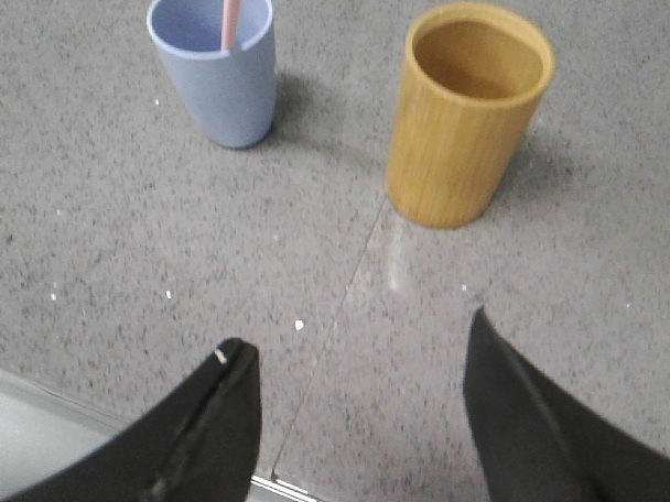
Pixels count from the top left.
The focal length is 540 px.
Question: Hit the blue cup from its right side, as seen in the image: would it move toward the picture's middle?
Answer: no

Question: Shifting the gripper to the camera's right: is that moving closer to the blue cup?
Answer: no

